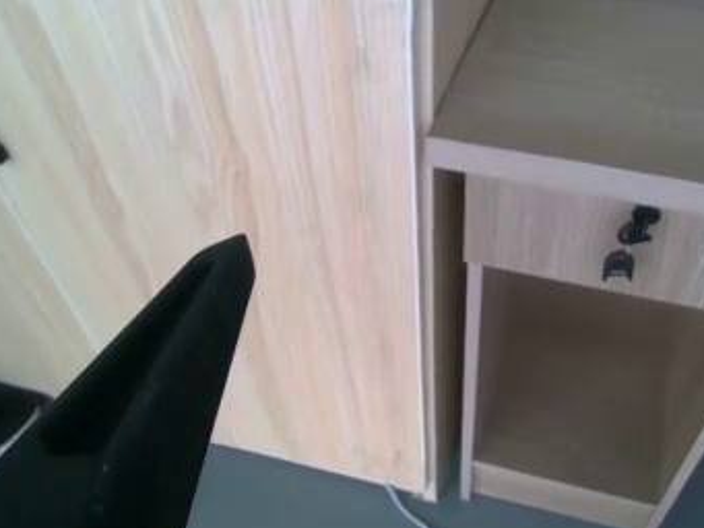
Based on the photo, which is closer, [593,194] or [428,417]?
[593,194]

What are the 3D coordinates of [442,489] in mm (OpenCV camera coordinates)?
(142, 354, 1037)

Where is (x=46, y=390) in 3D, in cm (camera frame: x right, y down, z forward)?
(-46.8, 20.0, 112.4)

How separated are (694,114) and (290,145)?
32.8cm

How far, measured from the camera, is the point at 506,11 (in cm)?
63.1

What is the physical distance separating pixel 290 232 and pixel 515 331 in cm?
54.2

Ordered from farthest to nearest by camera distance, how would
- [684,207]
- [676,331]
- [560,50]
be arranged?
[676,331] → [560,50] → [684,207]

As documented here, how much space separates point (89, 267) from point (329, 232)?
0.325 m

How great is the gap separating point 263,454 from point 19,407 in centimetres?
43.1

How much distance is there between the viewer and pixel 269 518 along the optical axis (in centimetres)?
104.4

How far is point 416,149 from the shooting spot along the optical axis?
53.0 centimetres

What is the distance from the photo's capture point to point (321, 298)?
0.707 metres

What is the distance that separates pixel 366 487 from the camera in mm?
1056

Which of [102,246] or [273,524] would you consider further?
[273,524]

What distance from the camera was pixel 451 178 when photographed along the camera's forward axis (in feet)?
1.943

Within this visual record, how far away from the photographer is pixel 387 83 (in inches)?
19.60

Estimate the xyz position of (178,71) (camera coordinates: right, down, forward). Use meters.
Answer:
(-0.132, -0.149, 0.557)

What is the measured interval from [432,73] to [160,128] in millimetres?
247

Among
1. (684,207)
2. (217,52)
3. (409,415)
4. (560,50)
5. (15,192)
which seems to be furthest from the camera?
(409,415)

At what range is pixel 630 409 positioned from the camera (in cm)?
96.1

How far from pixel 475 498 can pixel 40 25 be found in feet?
2.739

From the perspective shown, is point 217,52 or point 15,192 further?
point 15,192

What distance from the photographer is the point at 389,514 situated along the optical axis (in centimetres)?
102.6
